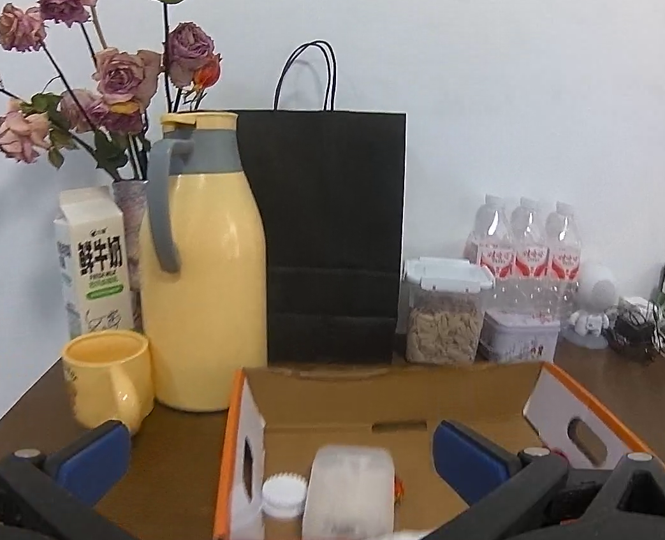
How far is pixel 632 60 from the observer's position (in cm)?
66.6

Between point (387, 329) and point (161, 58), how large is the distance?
17.10 inches

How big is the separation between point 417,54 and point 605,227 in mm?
429

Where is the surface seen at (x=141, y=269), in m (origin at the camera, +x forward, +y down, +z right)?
(0.468, -0.003, -0.198)

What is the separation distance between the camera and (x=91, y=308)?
52.3 cm

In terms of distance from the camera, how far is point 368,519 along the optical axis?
291 mm

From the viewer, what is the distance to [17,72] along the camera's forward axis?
0.609 metres

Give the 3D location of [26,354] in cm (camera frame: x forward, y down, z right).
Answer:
(72.0, 14.6, -54.9)

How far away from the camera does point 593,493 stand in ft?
0.268

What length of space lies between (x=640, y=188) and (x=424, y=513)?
0.703 m

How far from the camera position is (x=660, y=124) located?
27.35 inches

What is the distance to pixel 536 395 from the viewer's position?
1.553ft

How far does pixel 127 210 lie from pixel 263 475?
0.368 metres

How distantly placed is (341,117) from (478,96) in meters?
0.251

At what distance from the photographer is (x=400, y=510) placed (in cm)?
34.8

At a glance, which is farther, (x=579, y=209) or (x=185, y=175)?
(x=579, y=209)

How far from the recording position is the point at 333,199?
589mm

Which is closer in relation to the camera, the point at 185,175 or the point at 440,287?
the point at 185,175

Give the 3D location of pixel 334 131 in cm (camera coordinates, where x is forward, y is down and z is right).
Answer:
(57.0, -17.1, 0.4)

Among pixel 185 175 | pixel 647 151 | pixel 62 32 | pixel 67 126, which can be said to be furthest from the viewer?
pixel 647 151

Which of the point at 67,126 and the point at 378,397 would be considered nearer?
the point at 378,397

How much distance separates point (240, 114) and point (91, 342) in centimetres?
32.9

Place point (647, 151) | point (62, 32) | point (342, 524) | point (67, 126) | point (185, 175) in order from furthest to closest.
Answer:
point (647, 151) → point (62, 32) → point (67, 126) → point (185, 175) → point (342, 524)
